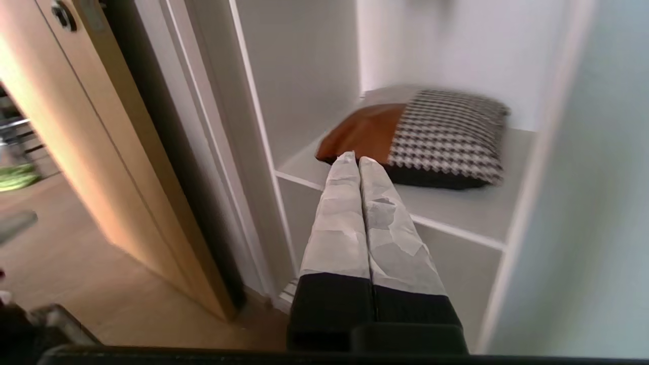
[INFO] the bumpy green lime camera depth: No bumpy green lime in view
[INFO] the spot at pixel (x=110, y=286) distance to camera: 136.7 cm
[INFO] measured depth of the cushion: 74.4 cm
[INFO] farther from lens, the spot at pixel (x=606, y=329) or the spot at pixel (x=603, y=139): The spot at pixel (x=606, y=329)
